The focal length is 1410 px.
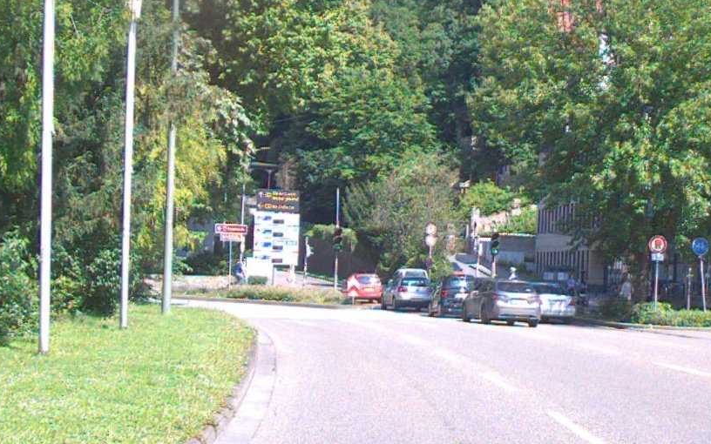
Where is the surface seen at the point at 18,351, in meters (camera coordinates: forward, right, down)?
(20.33, -4.77, 1.76)

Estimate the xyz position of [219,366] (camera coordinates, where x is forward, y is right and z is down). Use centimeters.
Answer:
(1917, -184, 187)

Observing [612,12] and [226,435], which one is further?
[612,12]

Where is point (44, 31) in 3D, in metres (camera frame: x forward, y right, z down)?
(21.30, -4.59, -2.68)

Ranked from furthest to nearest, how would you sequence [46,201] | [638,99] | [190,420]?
[638,99]
[46,201]
[190,420]

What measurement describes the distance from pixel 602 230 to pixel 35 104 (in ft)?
124

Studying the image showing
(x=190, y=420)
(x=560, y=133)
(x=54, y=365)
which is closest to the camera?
(x=190, y=420)

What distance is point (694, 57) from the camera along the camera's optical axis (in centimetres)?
4802

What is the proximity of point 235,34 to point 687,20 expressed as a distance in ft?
118

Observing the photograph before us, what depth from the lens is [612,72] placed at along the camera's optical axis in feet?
163

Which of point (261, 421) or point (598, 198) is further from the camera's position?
point (598, 198)

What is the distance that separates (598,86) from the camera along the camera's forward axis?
163ft

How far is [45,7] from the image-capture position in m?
21.0

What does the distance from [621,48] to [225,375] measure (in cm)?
3076

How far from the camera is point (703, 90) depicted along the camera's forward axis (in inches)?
1988

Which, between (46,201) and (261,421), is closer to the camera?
(261,421)

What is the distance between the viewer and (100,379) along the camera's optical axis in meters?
15.9

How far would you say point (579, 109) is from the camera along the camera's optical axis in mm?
48203

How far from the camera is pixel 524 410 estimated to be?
15480 millimetres

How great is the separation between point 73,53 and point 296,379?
6.05m

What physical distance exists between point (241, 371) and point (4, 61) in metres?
7.21

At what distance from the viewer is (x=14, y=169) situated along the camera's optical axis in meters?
21.5

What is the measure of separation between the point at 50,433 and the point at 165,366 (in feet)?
24.7
